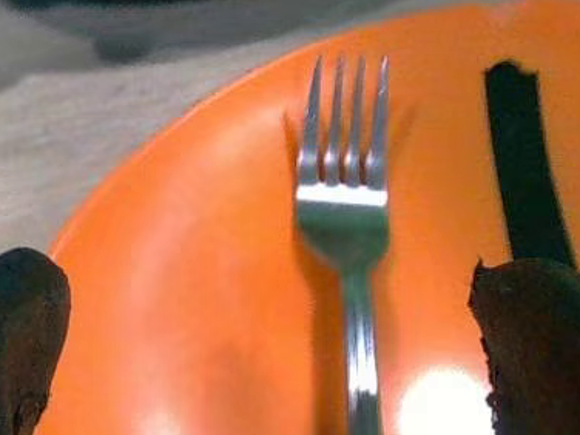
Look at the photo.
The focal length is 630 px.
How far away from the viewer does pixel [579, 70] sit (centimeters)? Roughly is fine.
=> 19 cm.
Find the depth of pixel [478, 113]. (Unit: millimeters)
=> About 179 mm.
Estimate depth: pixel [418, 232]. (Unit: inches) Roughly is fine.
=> Approximately 6 in.
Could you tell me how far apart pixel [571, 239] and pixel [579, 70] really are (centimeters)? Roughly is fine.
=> Best guess: 5 cm.
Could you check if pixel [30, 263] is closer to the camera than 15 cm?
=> yes
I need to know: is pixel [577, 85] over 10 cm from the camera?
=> yes
